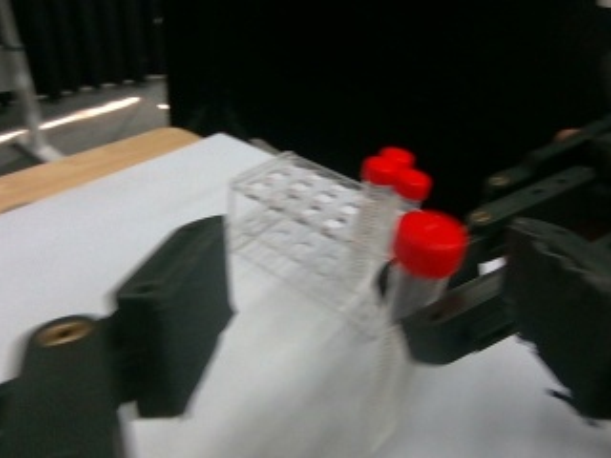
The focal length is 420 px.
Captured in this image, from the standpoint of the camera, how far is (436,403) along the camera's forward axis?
26.9cm

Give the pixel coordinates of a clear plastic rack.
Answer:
(300, 218)

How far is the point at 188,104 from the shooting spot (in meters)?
1.475

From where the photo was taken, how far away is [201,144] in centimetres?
53.8

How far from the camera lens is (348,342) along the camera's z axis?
30.3cm

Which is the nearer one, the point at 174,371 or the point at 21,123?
the point at 174,371

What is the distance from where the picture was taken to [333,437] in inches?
9.64

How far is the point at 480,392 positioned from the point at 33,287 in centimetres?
33.1

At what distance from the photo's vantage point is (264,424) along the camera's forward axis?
248 millimetres

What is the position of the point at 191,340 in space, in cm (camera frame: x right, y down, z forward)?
(-2.1, 2.0, 7.7)

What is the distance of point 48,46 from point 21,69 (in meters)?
0.592

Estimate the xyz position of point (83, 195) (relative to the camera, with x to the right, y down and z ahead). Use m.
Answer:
(-0.216, -0.033, 0.415)

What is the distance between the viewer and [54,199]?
0.406 meters

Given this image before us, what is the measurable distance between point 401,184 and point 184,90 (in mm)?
1360

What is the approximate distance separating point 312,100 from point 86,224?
0.881 metres

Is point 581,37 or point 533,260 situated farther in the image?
point 581,37

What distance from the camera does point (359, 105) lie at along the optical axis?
104.2 centimetres

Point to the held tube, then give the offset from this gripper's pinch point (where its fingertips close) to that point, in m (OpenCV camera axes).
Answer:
(424, 250), offset (0.019, -0.001, 0.006)

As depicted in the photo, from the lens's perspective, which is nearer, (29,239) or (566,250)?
(566,250)
